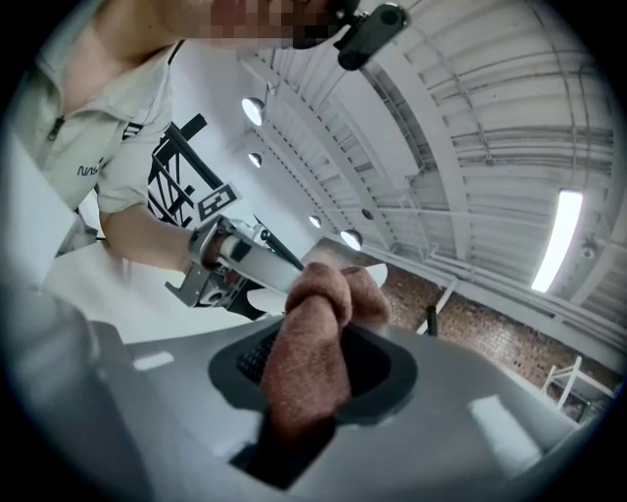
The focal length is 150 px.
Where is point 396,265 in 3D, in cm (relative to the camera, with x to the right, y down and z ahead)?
(194.7, 48.3, 328.4)

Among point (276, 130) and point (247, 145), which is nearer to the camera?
point (276, 130)

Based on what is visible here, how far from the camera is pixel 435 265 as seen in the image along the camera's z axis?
2435 millimetres

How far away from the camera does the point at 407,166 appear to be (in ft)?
5.100

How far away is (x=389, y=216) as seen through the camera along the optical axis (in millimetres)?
3119

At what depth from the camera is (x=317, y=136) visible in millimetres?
2438

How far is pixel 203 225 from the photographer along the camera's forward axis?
0.146m

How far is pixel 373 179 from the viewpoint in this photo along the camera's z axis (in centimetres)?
266.9

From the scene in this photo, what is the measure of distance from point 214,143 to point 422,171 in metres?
6.071

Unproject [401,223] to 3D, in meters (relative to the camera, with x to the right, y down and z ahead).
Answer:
(1.873, -0.482, 2.948)

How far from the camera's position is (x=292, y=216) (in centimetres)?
623.8

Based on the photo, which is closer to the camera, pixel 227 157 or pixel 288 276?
pixel 288 276

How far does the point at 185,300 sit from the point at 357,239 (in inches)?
113.36

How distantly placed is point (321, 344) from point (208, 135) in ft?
20.923

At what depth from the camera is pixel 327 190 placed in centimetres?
465.8

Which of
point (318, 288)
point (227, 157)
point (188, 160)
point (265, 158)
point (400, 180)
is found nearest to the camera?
point (318, 288)

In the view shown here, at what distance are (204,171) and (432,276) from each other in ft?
11.752
